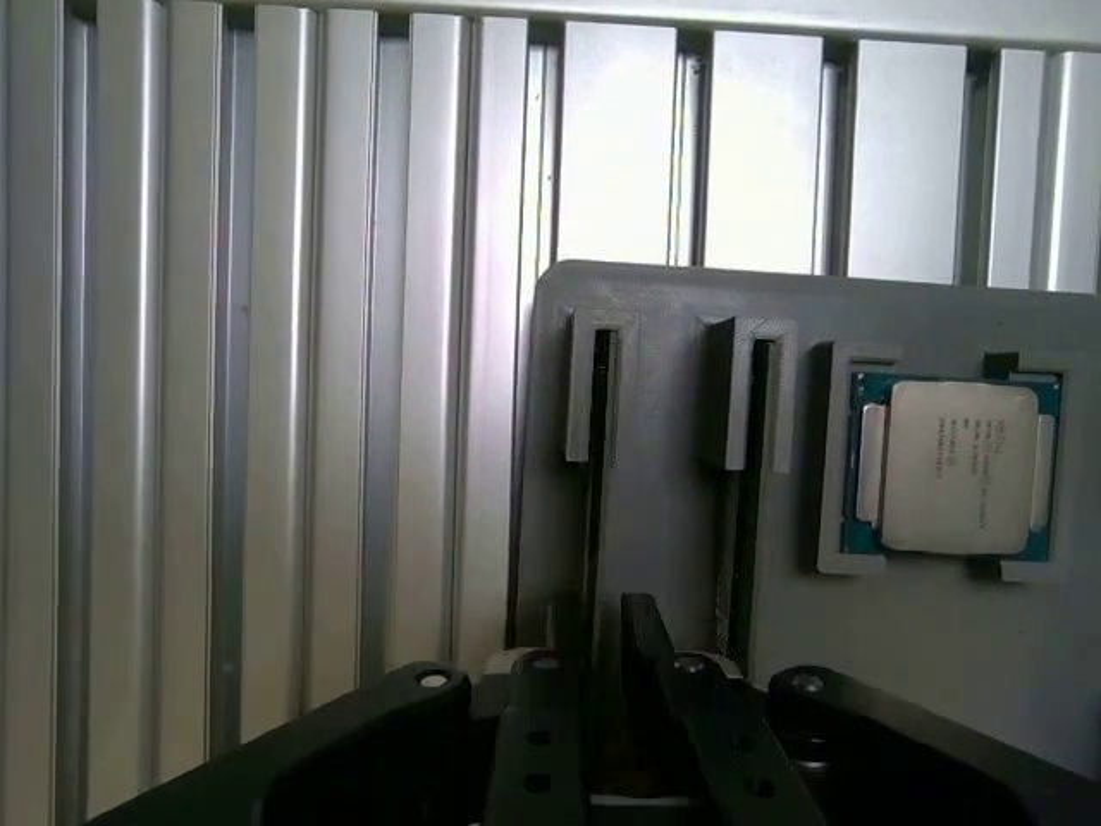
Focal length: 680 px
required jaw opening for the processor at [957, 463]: 2 in.
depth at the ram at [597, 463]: 6 in.
